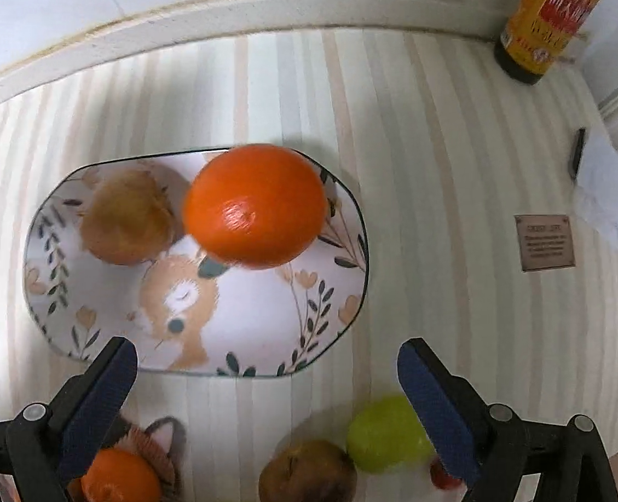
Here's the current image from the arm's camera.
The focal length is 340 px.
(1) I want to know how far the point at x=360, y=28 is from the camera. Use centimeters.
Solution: 28.4 cm
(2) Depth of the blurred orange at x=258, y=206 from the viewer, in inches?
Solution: 6.8 in
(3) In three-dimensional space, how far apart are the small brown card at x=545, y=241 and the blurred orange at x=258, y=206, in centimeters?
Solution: 25.2 cm
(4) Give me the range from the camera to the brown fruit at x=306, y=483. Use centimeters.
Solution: 16.7 cm
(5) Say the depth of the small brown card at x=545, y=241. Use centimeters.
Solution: 25.0 cm
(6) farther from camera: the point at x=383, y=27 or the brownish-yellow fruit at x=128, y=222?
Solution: the point at x=383, y=27
